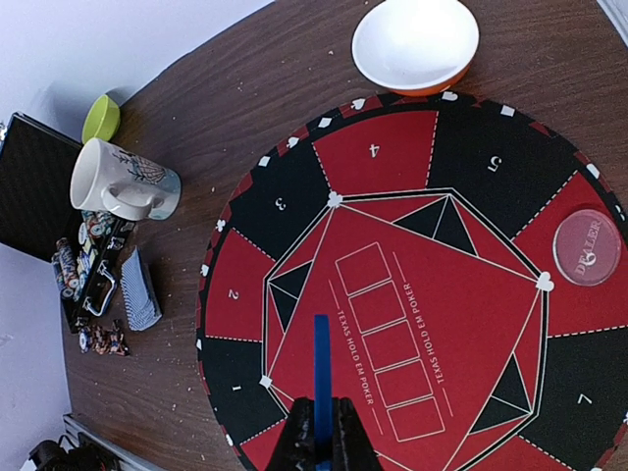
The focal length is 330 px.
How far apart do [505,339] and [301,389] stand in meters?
0.199

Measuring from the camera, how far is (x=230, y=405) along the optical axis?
35.0 centimetres

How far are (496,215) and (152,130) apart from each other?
53.3 cm

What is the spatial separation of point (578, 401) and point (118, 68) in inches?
32.19

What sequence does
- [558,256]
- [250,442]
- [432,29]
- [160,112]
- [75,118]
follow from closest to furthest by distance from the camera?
[558,256] < [432,29] < [250,442] < [160,112] < [75,118]

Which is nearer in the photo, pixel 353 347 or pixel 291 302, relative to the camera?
pixel 353 347

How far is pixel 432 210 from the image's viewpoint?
0.278 m

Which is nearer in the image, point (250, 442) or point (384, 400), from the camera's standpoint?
point (384, 400)

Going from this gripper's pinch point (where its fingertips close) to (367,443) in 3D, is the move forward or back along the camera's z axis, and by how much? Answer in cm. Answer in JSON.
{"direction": "back", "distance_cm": 2.6}

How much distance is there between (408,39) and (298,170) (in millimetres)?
180

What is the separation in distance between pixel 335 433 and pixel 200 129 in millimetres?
456

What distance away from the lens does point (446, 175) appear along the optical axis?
0.275 m

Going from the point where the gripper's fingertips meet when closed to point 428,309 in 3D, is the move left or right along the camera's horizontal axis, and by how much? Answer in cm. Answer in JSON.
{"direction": "right", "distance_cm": 9.1}

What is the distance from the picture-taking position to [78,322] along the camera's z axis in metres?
0.512

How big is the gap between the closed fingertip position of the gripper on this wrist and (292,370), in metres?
0.244

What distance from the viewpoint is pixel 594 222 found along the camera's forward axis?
0.678ft

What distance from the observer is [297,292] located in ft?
1.077

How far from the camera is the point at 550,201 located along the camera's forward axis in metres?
0.229

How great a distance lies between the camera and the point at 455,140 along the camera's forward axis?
275 millimetres

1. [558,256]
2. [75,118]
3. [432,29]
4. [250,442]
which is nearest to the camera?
[558,256]

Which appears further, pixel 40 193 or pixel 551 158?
pixel 40 193

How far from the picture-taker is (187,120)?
0.465 meters

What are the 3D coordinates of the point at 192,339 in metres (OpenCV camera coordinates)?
(-0.162, 0.137, 0.394)

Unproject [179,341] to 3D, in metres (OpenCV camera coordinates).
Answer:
(-0.187, 0.147, 0.405)

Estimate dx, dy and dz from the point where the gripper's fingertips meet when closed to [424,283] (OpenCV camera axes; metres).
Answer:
(0.089, -0.011, 0.181)

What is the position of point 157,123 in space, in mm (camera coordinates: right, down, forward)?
(-278, -188, 508)

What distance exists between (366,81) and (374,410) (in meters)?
0.329
